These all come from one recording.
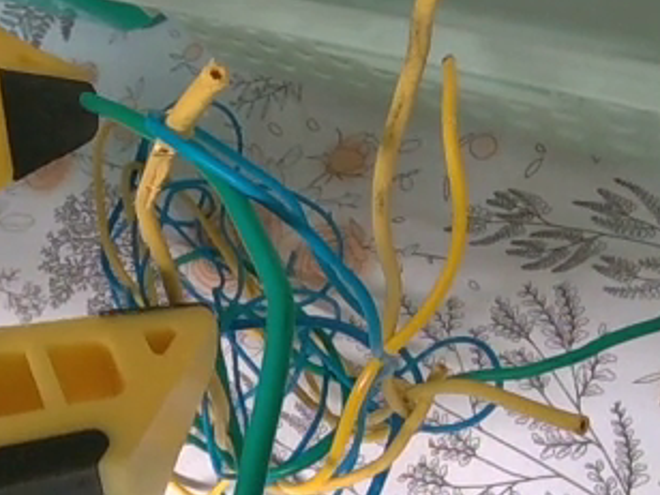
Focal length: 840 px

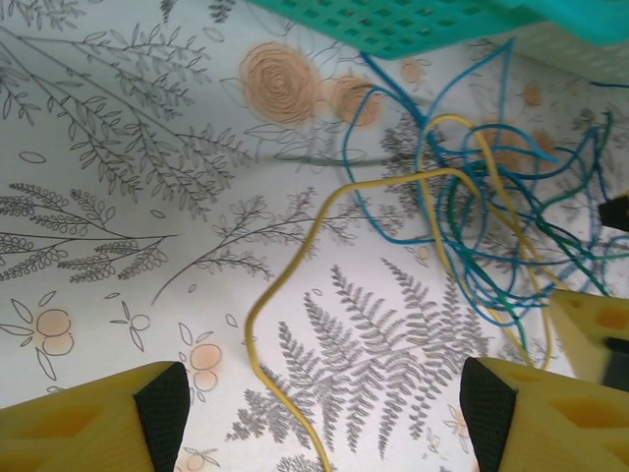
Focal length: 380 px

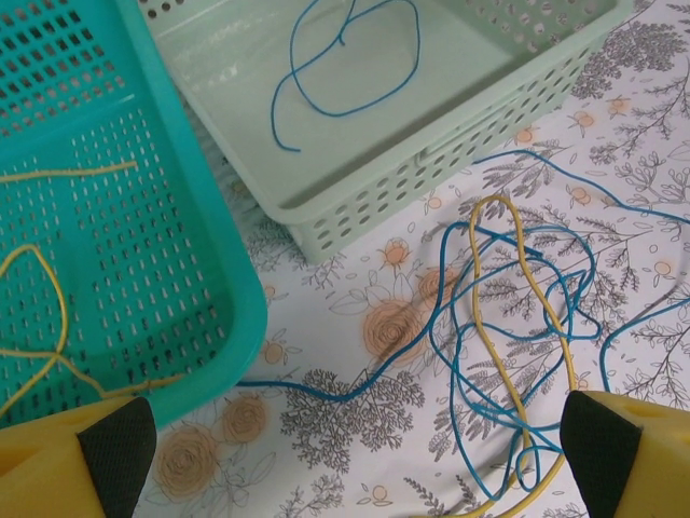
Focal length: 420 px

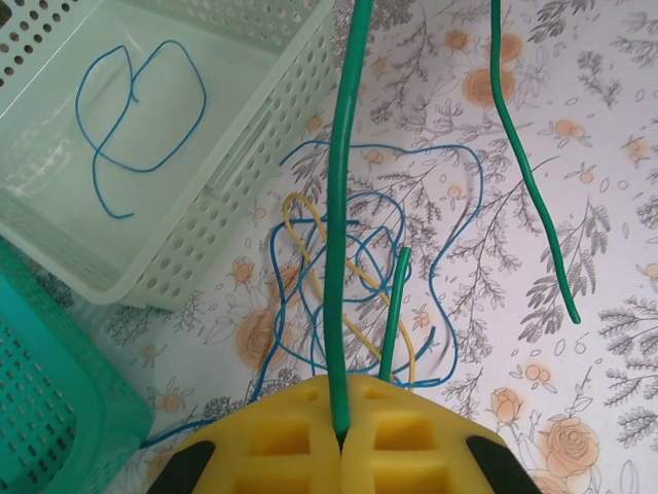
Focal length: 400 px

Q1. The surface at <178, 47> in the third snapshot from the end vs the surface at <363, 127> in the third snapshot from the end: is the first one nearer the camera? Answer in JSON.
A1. {"result": true}

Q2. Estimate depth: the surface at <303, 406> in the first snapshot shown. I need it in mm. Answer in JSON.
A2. {"result_mm": 289}

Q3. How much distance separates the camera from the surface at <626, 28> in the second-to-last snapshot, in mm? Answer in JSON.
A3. {"result_mm": 348}

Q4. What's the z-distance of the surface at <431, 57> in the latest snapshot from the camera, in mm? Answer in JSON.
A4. {"result_mm": 336}

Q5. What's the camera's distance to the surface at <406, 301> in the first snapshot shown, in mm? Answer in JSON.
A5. {"result_mm": 291}

